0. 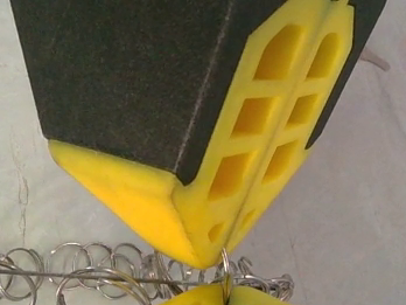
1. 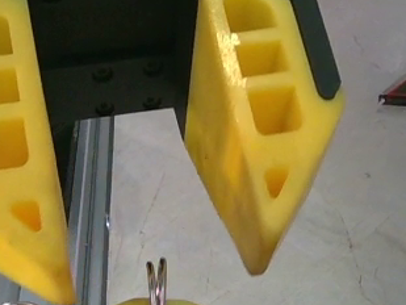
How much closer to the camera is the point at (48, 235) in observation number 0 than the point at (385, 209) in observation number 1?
8.9 centimetres

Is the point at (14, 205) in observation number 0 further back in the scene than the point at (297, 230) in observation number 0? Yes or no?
No

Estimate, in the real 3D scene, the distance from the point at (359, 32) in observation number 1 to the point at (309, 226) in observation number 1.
20.0 centimetres

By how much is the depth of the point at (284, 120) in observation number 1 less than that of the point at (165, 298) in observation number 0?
13.4 centimetres

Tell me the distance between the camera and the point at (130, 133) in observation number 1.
42.3 centimetres

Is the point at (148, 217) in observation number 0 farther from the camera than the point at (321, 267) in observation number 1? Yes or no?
No

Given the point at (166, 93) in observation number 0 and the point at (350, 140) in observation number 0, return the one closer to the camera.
The point at (166, 93) in observation number 0

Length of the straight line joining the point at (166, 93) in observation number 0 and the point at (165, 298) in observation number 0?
20.1 centimetres

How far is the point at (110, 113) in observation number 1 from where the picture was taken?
16.2 centimetres

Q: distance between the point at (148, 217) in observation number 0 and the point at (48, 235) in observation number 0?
16.4 centimetres

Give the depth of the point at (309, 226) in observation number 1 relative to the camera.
32.4 centimetres

